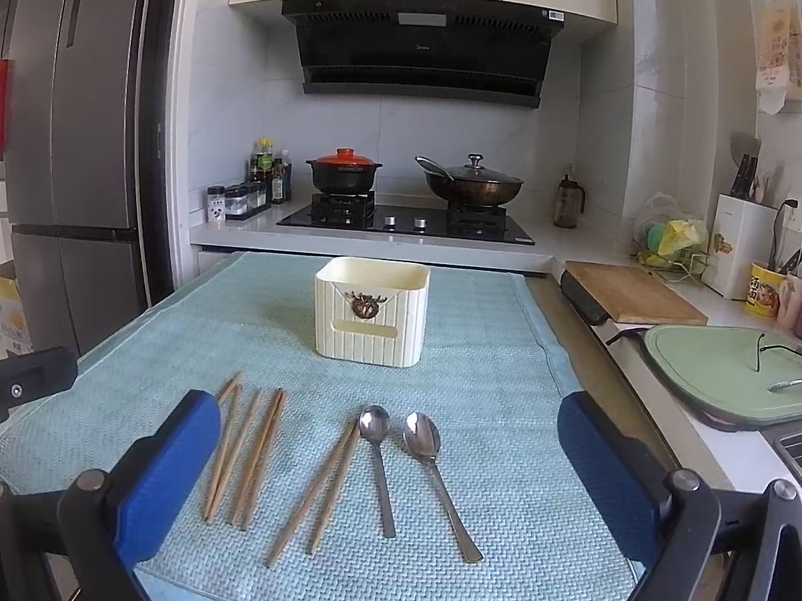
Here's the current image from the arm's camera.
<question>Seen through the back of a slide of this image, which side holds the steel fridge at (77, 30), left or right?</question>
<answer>Right</answer>
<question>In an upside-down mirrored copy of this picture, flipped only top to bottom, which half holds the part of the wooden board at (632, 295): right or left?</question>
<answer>Right</answer>
